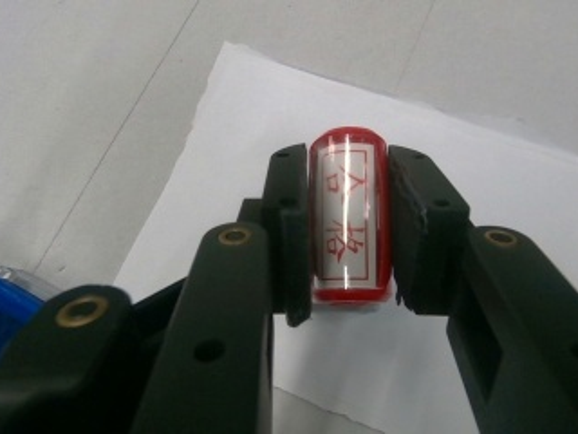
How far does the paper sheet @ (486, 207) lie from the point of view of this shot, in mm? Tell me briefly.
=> Approximately 136 mm.
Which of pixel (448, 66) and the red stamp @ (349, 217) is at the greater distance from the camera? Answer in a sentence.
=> Pixel (448, 66) is farther.
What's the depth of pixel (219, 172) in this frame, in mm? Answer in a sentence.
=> It's about 149 mm away.
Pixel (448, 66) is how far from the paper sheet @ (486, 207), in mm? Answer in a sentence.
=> That's roughly 60 mm.
